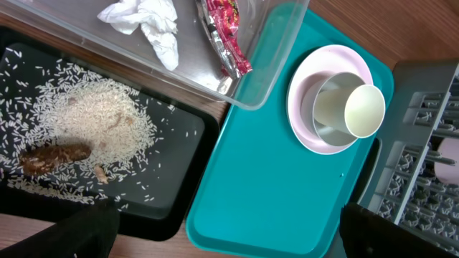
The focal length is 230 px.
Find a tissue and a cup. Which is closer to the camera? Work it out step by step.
Tissue: at (152, 13), depth ≈ 24.5 cm
Cup: at (349, 104), depth ≈ 31.7 cm
Compare the depths: 24.5 < 31.7
Closer: tissue
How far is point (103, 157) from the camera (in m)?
0.305
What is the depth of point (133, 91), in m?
0.305
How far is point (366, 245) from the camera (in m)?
0.079
